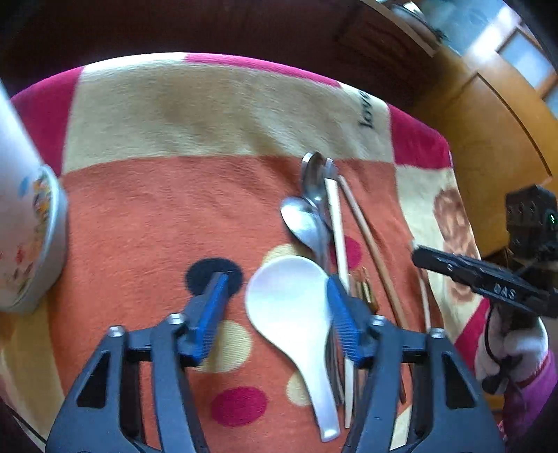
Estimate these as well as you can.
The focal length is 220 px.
Q: From the viewpoint of this shot, is pixel (117,248) under 4 cm away? True or false?
A: False
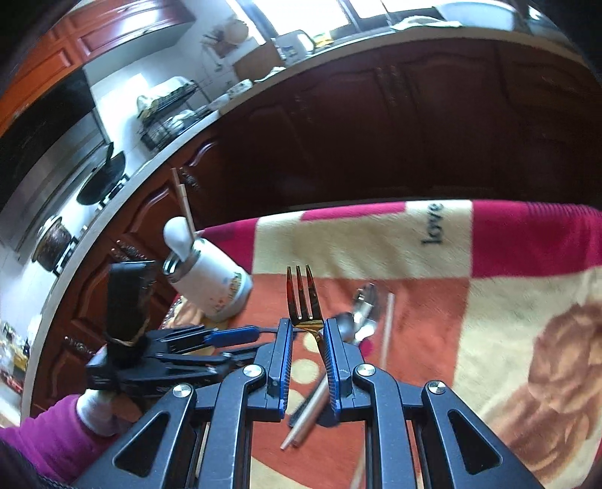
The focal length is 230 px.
Q: From the viewpoint of this shot, is pixel (244,339) under 53 cm away? True or false?
A: True
